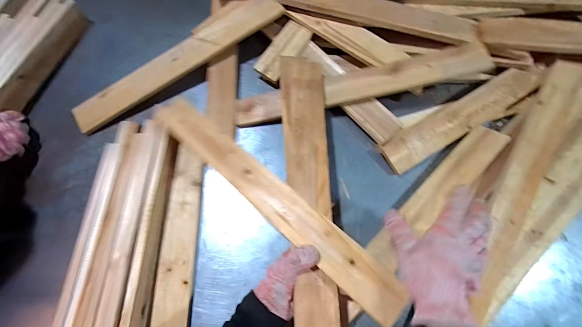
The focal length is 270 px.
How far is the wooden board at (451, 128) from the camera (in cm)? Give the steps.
Edges: (386, 160), (540, 71)
Actual size: about 35.1 cm
Apparent size = sqrt((540 - 386)^2 + (160 - 71)^2) = 178 px
Distance from the camera = focal length * actual size / apparent size = 270 * 35.1 / 178 = 53.2 cm
